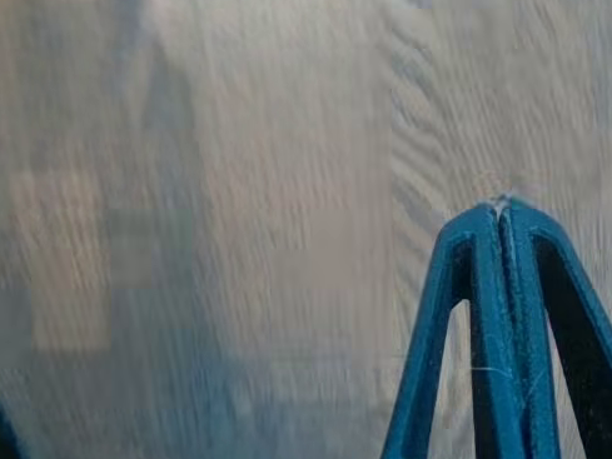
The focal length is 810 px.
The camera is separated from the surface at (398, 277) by 48.9 centimetres.
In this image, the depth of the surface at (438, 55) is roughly 44.2 centimetres.
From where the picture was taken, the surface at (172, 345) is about 53.8 centimetres away.
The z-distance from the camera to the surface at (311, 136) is 47.3 centimetres.
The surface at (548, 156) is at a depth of 44.6 centimetres.
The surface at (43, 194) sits 51.9 centimetres from the camera.
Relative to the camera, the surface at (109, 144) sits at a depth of 50.0 centimetres.
